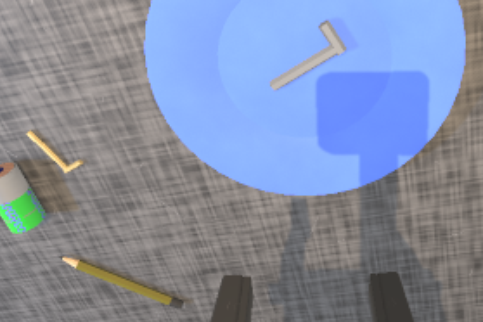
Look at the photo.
> How far is the hex key near <52, 154> beyond where the jaws currently end, along the gripper axis? A rough figure will do. Spell it out.
one hundred eighty-seven millimetres
> hmm, the plate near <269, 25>... left of my hand or right?
left
> I need to center on the hex key near <52, 154>. Shift left or right?
left
> How far is the pencil from the end effector fingertips? A rough figure will do. Spell it out.
three hundred twenty-eight millimetres
